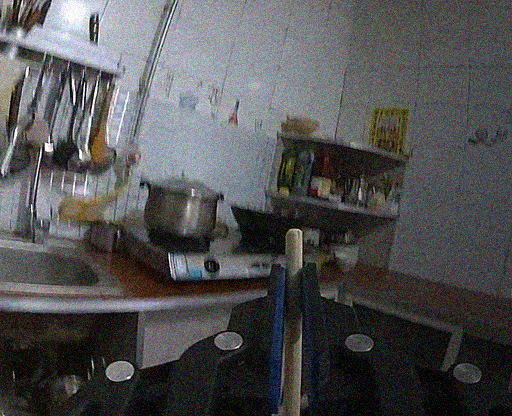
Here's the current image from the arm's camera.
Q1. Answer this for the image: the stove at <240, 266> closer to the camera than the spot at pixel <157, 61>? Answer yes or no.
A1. yes

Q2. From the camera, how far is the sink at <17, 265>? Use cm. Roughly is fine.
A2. 76 centimeters

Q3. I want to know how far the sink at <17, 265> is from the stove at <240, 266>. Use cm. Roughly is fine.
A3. 68 centimeters

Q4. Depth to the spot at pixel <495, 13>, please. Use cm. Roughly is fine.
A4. 145 centimeters

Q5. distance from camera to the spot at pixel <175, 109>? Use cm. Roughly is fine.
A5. 140 centimeters

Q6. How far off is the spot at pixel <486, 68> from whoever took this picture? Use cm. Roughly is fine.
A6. 151 centimeters

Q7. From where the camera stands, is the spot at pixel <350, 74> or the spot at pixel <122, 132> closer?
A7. the spot at pixel <122, 132>

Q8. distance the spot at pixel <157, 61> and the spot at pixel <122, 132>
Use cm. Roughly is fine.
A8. 32 centimeters

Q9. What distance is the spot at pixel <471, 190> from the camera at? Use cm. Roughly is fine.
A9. 156 centimeters

